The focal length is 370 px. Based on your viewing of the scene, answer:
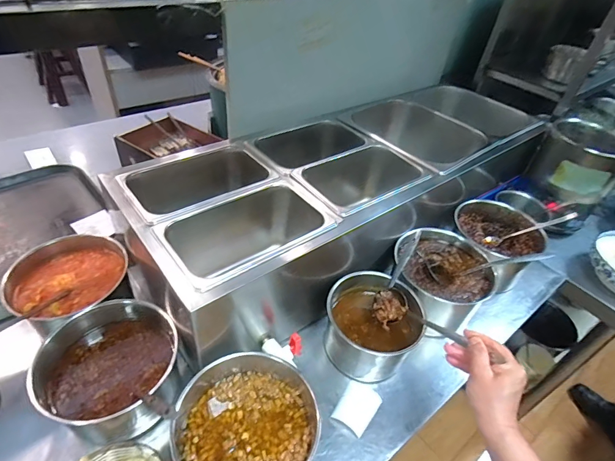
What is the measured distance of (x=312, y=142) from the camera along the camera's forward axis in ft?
3.609

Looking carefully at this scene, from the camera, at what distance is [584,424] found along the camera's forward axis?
4.510 feet

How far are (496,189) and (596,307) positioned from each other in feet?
1.168

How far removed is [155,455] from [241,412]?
0.126 metres

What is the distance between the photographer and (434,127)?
100.1 centimetres

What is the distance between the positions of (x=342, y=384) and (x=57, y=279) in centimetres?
52.8

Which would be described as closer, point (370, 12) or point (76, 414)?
point (76, 414)

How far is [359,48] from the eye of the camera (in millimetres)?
1415

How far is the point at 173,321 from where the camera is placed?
0.584 metres

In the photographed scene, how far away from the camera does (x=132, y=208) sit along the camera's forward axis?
596mm

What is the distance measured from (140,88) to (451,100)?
122.8 centimetres

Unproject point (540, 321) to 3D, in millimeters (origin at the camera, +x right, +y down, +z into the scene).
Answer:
(791, 309, 1275)

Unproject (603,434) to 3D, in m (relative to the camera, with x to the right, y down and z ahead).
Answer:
(1.038, 0.716, 1.317)

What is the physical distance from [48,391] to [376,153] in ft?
2.327

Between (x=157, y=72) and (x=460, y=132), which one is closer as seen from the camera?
(x=460, y=132)

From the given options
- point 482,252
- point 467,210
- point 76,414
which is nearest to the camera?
point 76,414

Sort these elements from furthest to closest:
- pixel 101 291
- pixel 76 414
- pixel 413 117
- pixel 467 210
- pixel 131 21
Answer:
pixel 131 21, pixel 413 117, pixel 467 210, pixel 101 291, pixel 76 414

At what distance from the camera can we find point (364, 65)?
144.9cm

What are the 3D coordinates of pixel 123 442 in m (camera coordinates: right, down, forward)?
(-0.255, 0.295, 0.520)

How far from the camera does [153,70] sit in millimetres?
1528

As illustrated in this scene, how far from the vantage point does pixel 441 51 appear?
122.3cm

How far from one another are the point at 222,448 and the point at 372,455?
0.236 meters

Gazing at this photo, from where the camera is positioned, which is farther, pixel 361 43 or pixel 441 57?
pixel 361 43
